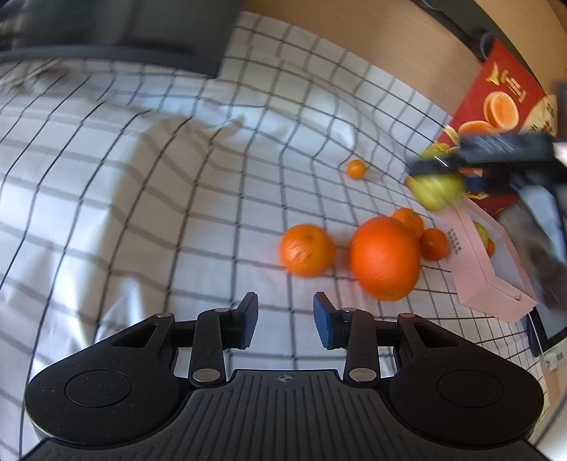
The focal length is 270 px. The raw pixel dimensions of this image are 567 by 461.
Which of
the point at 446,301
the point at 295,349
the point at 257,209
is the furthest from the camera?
the point at 446,301

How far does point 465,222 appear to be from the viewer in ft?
1.107

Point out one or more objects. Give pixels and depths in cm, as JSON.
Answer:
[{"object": "pink box", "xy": [486, 262], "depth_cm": 27.7}, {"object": "big orange", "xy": [385, 262], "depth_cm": 20.7}]

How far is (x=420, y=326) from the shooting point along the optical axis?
0.082 meters

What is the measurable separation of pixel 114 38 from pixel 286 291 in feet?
1.034

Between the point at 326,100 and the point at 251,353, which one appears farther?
the point at 326,100

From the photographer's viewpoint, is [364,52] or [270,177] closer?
[270,177]

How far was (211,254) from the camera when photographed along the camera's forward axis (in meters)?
0.209

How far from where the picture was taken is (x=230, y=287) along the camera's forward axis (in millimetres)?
197

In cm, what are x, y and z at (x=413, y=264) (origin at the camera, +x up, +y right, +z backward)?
(-2.6, 11.3, -20.8)

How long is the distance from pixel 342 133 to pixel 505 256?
0.419 metres

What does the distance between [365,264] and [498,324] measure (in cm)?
32.4

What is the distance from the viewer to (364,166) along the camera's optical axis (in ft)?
1.240

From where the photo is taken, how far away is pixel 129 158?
0.603 feet

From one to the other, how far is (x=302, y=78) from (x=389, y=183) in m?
0.234

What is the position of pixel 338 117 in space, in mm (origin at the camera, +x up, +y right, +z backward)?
(168, 79, -352)

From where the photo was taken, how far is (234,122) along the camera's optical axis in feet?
1.012

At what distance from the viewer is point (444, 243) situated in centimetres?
31.4
